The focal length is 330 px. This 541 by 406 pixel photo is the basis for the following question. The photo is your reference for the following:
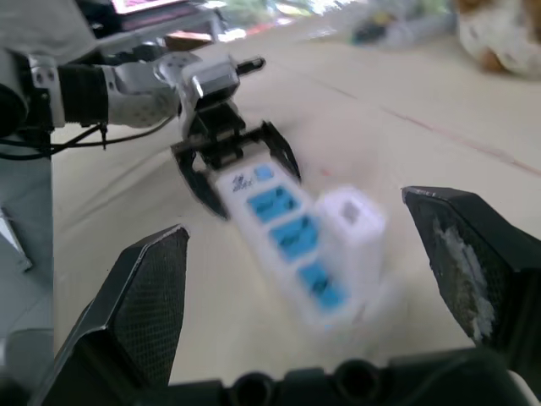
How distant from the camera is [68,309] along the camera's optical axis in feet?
0.872

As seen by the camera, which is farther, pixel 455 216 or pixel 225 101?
pixel 225 101

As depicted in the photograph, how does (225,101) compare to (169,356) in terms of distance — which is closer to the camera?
(169,356)

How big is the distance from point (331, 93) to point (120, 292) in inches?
18.07

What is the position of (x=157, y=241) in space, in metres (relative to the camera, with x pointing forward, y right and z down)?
(0.083, -0.027, 0.010)

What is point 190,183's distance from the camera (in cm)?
30.6

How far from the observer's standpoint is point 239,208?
0.254 m

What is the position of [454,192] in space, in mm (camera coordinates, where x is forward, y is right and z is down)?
(80, 45, -2)

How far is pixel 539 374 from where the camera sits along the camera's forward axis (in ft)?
0.197

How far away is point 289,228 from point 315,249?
26 mm

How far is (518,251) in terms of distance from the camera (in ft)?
0.196

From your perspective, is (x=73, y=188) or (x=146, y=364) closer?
(x=146, y=364)

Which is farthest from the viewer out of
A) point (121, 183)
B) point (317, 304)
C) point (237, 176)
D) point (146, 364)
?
point (121, 183)

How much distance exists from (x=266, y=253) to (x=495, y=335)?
6.15 inches

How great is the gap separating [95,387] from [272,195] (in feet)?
0.675

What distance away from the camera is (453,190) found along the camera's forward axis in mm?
80

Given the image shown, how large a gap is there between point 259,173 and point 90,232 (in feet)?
0.616

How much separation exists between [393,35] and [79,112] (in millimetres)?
494

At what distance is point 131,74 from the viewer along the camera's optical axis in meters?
0.339

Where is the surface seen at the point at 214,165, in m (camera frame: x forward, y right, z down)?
(0.327, -0.051, -0.036)

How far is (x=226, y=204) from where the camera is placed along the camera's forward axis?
27.5 centimetres

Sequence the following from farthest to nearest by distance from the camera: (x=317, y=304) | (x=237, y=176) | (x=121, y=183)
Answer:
(x=121, y=183), (x=237, y=176), (x=317, y=304)

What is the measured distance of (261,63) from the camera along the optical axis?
28.9 cm
